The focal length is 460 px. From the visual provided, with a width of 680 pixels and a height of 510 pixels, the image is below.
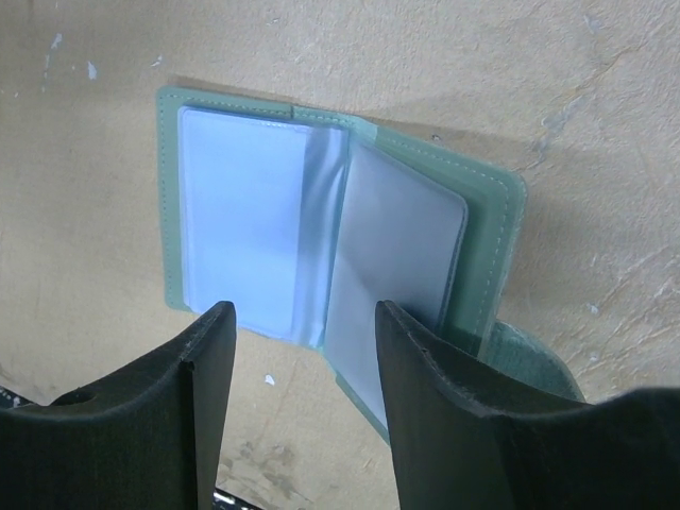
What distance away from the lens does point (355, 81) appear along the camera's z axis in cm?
16.2

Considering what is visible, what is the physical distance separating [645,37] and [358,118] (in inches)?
3.35

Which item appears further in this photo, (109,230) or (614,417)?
(109,230)

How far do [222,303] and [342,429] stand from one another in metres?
0.114

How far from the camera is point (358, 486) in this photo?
232mm

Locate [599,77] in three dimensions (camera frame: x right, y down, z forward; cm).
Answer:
(7.5, -5.2, 13.9)

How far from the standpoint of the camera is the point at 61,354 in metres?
0.280

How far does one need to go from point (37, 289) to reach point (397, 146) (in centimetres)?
23.5

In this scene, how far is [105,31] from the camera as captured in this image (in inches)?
7.38

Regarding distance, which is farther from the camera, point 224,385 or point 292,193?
point 292,193

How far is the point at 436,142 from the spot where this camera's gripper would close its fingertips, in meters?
0.072

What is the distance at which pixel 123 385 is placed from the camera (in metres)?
0.078

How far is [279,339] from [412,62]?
129mm

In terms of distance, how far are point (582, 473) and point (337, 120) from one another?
0.471ft

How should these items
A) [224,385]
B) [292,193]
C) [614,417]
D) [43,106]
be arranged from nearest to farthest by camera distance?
[614,417] → [224,385] → [292,193] → [43,106]

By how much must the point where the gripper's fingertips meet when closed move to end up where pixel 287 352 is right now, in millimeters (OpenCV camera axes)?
(-13, 28, 67)

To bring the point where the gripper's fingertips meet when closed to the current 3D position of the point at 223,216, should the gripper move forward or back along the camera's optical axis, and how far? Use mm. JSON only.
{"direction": "forward", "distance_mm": 48}

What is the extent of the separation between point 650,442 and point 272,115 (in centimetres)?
16.1

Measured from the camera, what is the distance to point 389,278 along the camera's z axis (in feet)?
0.527

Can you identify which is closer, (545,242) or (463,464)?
(463,464)

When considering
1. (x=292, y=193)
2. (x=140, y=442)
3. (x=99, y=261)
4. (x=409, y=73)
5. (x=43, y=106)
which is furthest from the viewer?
(x=99, y=261)

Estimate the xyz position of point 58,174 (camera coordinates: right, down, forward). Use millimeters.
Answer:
(-143, -41, 225)

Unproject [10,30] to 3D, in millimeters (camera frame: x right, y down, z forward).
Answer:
(-153, -104, 203)

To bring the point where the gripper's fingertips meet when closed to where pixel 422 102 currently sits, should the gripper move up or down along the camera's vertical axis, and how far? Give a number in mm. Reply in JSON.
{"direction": "up", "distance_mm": 69}

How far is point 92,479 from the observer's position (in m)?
0.054

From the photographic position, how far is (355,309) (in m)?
0.180

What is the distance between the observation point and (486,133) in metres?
0.155
